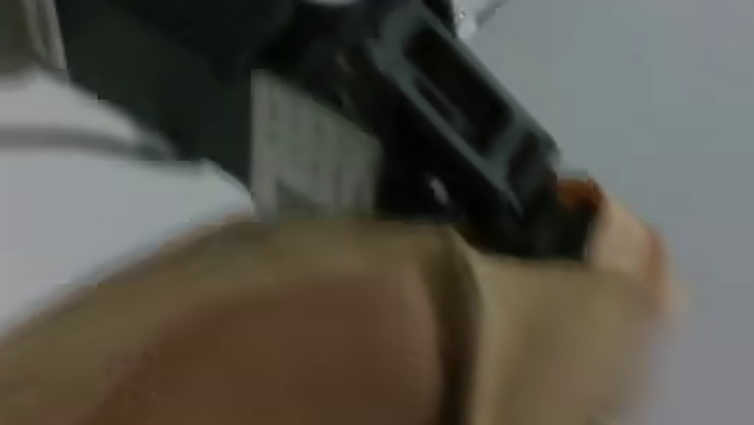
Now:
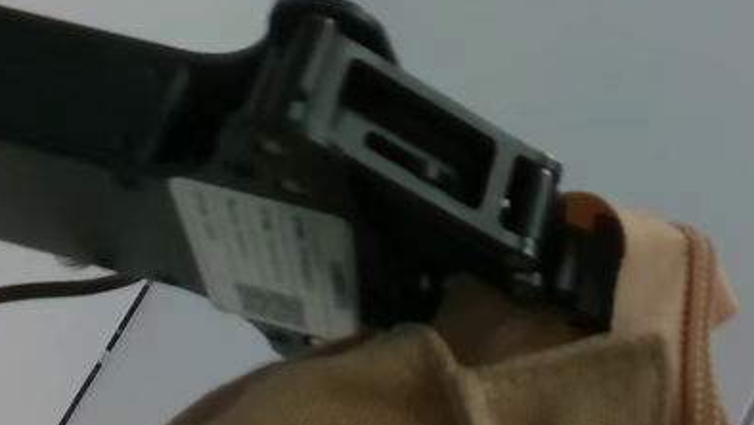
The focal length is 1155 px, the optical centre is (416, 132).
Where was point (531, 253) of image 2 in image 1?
moved
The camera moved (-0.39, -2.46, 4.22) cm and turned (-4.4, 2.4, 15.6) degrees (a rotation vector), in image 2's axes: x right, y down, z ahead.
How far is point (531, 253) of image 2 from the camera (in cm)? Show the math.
Match in image 1: it moved, so can't triangulate
Depth ~ 18.3 cm
